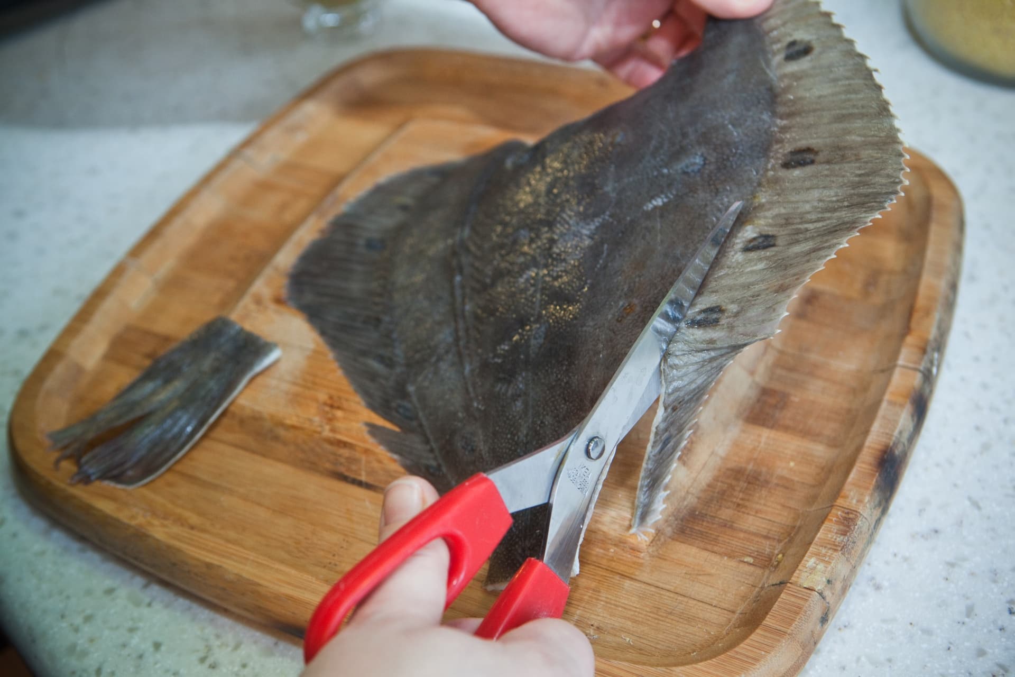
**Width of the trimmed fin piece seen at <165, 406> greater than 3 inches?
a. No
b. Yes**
a.

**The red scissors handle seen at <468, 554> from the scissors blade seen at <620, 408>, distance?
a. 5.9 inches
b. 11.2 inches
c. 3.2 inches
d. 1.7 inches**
c.

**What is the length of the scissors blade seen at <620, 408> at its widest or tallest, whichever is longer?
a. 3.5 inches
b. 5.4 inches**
b.

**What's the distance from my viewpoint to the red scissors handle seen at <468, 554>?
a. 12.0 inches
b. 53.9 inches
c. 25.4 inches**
a.

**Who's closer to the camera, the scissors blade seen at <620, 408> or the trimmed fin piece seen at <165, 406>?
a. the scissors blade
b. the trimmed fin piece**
a.

